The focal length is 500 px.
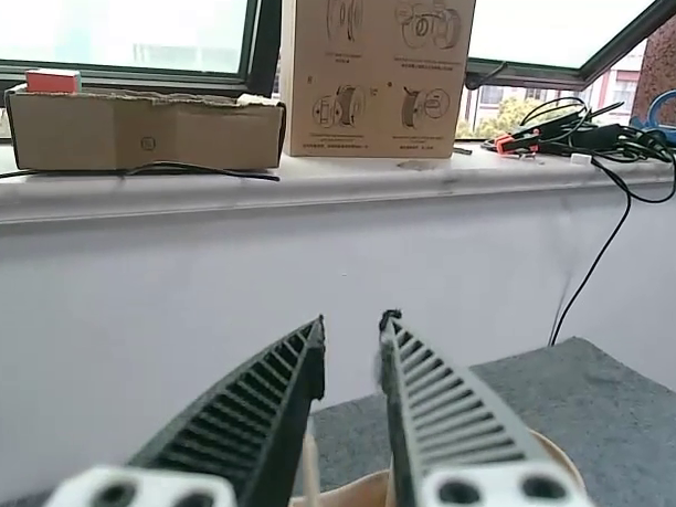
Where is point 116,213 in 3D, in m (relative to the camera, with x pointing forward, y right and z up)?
(0.357, -0.158, 0.028)

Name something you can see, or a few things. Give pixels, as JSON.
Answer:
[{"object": "chopstick", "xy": [310, 479]}]

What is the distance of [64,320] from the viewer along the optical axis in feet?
1.283

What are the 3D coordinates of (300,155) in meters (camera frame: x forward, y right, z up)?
(0.487, -0.036, 0.096)

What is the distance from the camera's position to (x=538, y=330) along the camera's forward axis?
68.2 centimetres

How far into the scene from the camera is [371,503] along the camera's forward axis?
0.243 m

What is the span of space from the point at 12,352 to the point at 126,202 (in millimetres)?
151

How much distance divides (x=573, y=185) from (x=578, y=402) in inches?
9.91

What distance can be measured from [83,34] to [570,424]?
2.445 ft

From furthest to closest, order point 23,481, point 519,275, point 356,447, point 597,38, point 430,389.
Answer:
point 597,38
point 519,275
point 356,447
point 23,481
point 430,389

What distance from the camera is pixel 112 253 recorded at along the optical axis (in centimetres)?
39.0

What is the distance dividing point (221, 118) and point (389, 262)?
23.8cm

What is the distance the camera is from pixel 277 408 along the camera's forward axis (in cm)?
9.7

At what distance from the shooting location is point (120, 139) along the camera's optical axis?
1.116 feet

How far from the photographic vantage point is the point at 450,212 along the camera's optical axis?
537mm

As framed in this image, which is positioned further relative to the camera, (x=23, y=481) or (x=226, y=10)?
(x=226, y=10)

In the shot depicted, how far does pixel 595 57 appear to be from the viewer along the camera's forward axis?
44.66 inches

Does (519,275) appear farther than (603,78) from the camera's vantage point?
No
